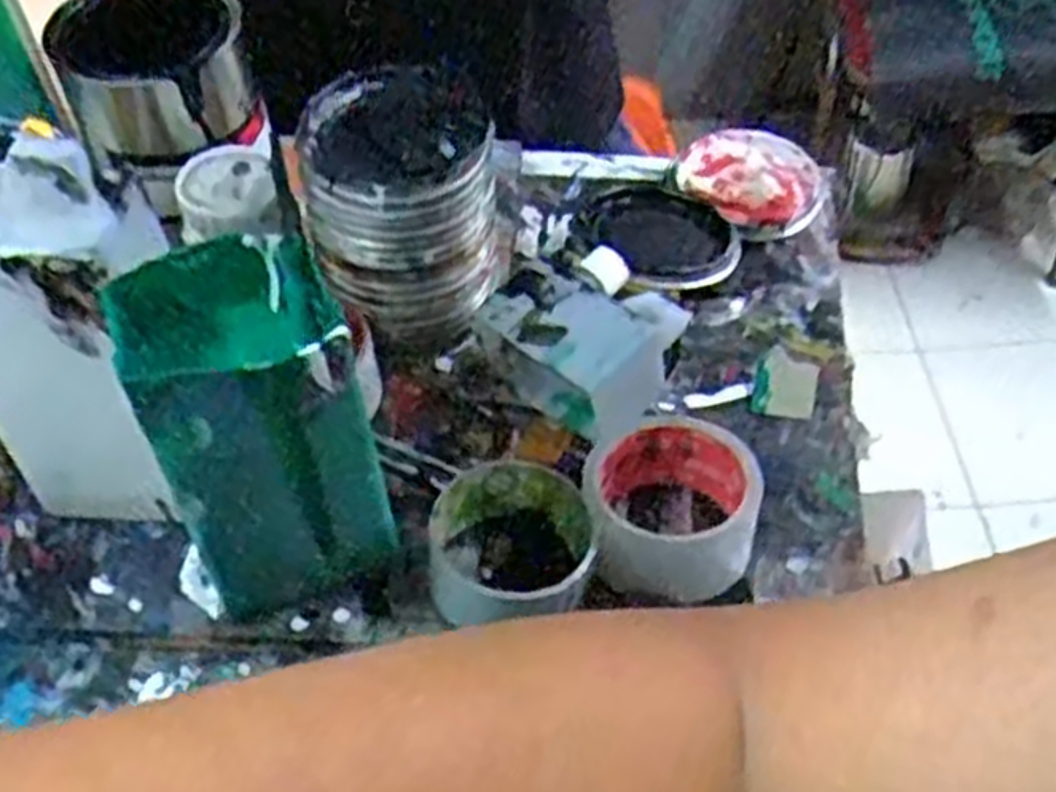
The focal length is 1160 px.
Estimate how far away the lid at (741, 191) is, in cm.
79.5
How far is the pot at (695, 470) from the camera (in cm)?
62.1
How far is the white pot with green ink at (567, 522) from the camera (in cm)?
58.5
